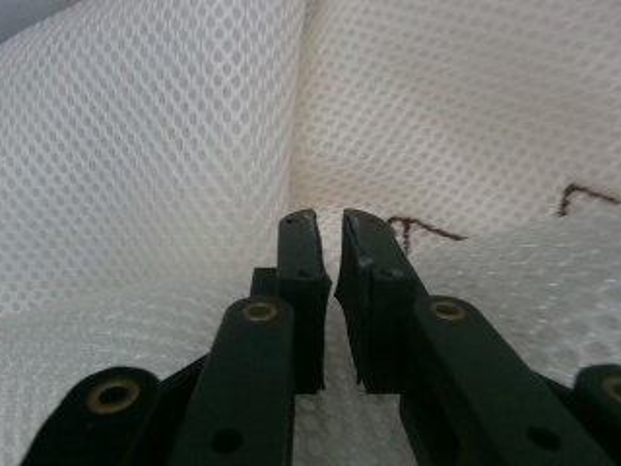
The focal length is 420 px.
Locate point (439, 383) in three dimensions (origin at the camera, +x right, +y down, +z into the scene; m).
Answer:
(0.020, 0.023, 0.064)

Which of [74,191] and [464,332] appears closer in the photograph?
[464,332]

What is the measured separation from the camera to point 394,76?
18.5cm

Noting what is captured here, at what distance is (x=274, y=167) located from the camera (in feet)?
0.584

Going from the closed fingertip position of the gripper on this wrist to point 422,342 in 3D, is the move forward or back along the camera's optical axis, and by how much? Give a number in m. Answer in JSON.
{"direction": "back", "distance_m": 0.042}

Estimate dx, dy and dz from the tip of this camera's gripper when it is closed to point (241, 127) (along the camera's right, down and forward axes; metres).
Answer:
(-0.036, -0.052, 0.062)

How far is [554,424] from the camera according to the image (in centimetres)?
5.2

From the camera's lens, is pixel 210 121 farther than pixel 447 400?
Yes

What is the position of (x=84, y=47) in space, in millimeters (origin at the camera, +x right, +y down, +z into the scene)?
(-98, -80, 180)

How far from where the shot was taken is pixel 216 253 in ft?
0.570

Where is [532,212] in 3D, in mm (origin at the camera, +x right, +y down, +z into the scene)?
(90, -8, 171)

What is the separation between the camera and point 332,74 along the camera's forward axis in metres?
0.190

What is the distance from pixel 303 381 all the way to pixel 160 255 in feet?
0.363

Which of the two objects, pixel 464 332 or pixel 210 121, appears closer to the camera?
pixel 464 332

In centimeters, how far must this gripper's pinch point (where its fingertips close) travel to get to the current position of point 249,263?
6.8

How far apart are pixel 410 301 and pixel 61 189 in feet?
0.544

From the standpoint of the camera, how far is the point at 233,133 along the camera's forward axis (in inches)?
6.84

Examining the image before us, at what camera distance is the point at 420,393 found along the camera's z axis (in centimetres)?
7.4

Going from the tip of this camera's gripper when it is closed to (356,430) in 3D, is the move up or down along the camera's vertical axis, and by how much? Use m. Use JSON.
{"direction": "down", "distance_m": 0.034}

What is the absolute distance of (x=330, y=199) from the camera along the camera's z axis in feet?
0.635

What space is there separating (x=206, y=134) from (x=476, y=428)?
15.1 centimetres

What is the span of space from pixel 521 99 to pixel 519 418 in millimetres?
156

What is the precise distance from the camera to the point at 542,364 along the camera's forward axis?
9.7 centimetres

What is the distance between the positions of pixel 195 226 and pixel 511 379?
140 mm
